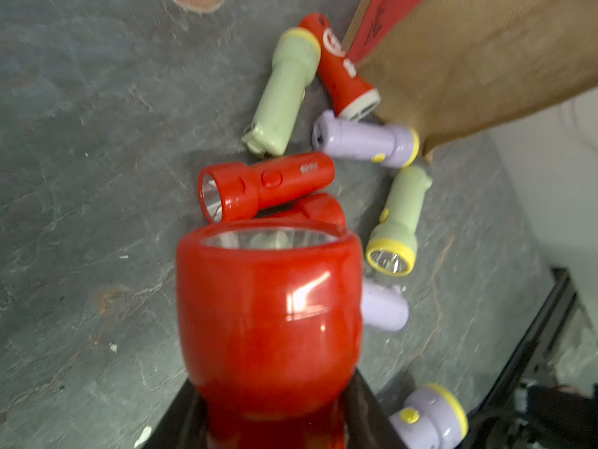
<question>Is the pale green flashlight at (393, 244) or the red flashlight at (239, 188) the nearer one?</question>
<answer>red flashlight</answer>
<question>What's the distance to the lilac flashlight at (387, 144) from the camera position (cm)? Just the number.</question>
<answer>30.9</answer>
